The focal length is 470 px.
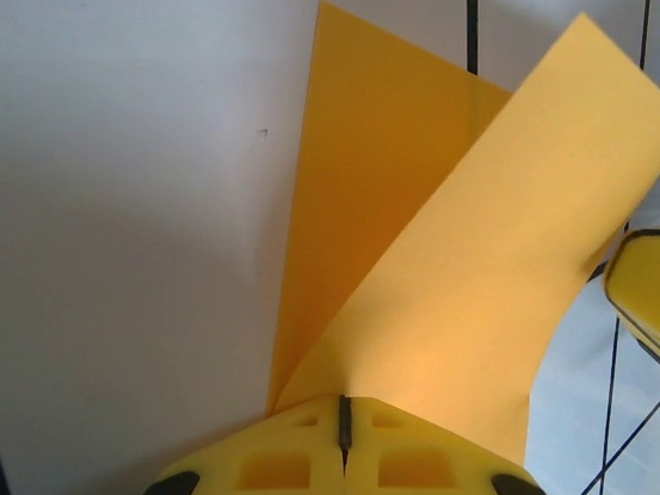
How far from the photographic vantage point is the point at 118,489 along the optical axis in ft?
0.23

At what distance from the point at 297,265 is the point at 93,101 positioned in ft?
0.13

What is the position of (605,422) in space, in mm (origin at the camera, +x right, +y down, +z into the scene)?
(119, 75, 199)

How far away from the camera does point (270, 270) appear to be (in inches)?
3.14

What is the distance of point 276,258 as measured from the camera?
8.0cm

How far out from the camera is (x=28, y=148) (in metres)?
0.06

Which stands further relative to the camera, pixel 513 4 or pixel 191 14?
pixel 513 4

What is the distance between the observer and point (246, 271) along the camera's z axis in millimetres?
77

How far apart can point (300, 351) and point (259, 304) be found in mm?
13

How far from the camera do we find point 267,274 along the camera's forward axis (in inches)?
3.13

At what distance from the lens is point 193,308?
2.84 inches

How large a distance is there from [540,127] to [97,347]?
0.10 meters

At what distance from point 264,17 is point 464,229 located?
59 millimetres

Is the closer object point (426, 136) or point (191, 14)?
point (191, 14)

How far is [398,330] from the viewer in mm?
98

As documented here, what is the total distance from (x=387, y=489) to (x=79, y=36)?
68 mm

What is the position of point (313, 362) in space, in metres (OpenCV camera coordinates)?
(-0.003, 0.021, 0.088)

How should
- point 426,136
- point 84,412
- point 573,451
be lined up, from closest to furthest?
point 84,412 < point 426,136 < point 573,451

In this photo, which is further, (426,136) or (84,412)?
(426,136)

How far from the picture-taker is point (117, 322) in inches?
2.57

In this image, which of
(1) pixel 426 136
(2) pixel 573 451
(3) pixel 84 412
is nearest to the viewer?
(3) pixel 84 412

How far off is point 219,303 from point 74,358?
2.1cm

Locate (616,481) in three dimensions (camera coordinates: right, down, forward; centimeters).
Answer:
(13.8, 11.3, 22.2)
